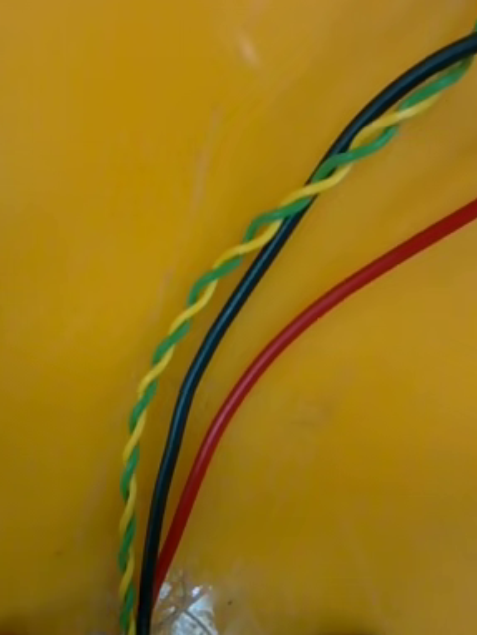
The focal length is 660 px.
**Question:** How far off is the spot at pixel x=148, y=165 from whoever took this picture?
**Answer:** About 3.0in.

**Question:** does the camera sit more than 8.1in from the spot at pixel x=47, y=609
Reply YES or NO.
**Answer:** NO.

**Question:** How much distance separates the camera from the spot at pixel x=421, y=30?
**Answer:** About 2.9in.

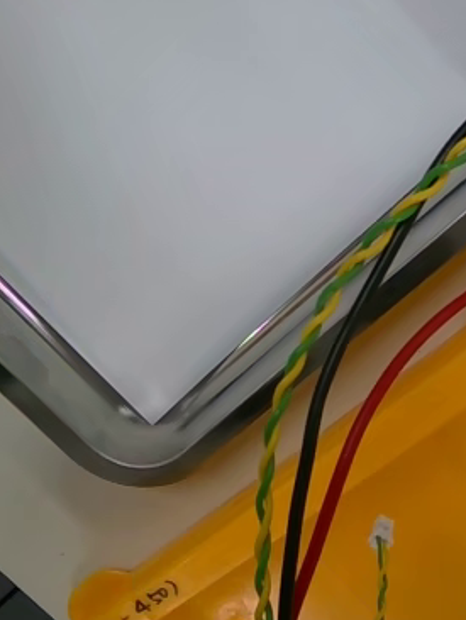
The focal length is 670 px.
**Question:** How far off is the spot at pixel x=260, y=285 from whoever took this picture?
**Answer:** About 10.8in.

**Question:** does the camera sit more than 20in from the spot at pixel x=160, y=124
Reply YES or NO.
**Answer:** NO.

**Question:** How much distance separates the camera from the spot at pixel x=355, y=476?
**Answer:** About 8.8in.

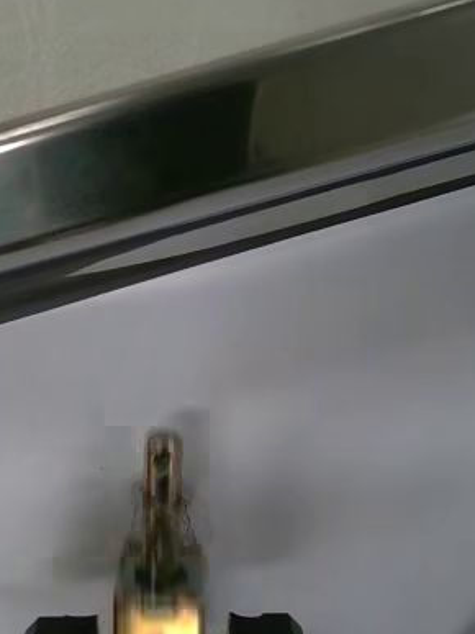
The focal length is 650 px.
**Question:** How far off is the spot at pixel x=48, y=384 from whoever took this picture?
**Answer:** About 3.9in.

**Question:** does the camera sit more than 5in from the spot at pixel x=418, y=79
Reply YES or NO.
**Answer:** NO.

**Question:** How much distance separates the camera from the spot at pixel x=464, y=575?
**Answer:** About 4.8in.

